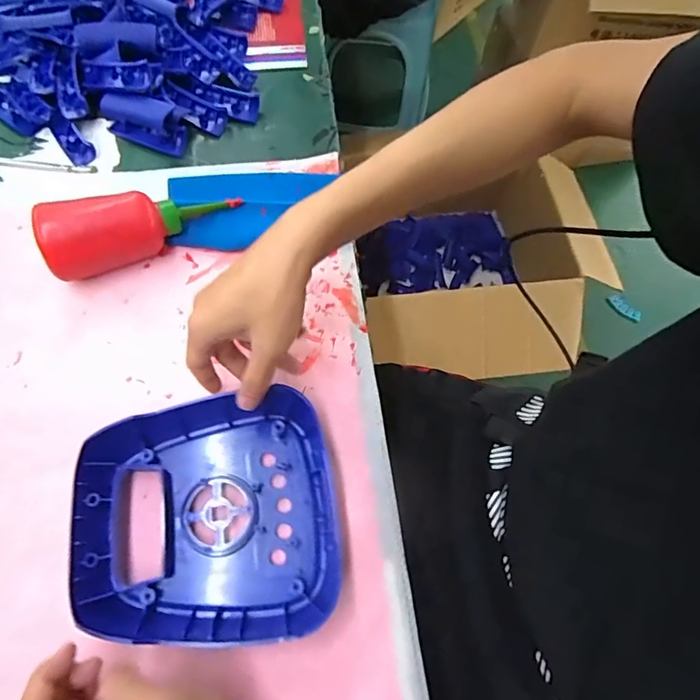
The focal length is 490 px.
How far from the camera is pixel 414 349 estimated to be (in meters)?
0.95

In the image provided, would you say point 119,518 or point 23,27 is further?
point 23,27

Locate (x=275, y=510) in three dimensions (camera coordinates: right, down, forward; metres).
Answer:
(-0.056, 0.120, 0.356)

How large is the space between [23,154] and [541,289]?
875 mm

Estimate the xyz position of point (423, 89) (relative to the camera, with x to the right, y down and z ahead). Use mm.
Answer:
(194, -696, 1340)

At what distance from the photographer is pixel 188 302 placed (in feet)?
1.41

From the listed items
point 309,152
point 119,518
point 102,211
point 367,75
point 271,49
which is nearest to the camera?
point 119,518

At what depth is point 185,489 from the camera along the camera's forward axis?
0.36 metres

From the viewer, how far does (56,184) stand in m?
0.47

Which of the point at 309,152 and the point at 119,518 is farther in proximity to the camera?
the point at 309,152

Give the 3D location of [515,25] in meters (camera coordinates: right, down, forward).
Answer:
(0.405, -0.798, 1.255)

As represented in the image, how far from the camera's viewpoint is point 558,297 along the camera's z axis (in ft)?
3.27

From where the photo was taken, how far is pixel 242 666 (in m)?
0.31

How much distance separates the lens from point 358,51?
1.48 m

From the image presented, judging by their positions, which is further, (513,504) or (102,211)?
(513,504)

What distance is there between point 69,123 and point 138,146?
7.0 centimetres

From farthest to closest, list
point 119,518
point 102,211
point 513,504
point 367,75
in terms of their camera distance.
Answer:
point 367,75, point 513,504, point 102,211, point 119,518

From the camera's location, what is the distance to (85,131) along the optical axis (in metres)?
0.50

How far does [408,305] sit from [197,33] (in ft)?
1.81

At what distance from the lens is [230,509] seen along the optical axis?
35.0 cm

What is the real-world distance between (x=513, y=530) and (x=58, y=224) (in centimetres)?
47.6

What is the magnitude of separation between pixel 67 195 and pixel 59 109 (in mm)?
100

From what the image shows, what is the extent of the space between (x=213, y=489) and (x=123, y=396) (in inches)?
4.46
